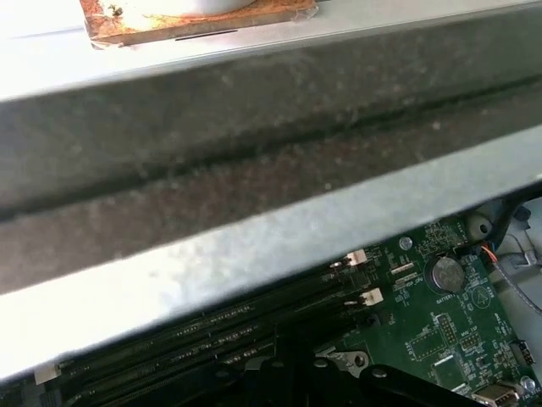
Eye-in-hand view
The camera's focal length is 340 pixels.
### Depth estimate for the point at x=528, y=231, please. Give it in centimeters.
Approximately 23.2 cm.

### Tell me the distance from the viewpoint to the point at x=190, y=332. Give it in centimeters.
Approximately 15.8 cm.

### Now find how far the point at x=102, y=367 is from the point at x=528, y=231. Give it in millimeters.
Approximately 274 mm.

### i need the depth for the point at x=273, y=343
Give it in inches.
Approximately 6.4 in.

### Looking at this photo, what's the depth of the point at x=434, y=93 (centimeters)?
Approximately 3.1 cm.

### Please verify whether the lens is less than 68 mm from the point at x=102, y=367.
No.

